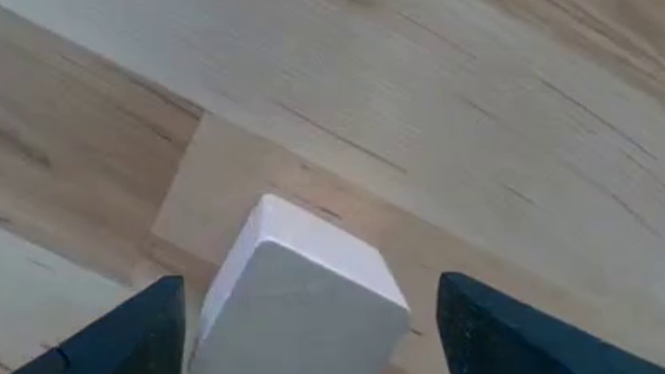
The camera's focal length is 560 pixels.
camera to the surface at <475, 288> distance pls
approx. 4.0 inches
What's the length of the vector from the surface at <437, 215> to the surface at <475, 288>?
approx. 1.2 inches
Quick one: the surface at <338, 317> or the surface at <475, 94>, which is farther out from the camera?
the surface at <475, 94>
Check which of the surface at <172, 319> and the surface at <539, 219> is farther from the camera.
the surface at <539, 219>
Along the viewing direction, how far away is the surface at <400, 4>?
approx. 4.6 inches
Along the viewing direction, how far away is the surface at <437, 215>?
approx. 5.0 inches
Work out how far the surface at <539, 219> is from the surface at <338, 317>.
approx. 2.3 inches
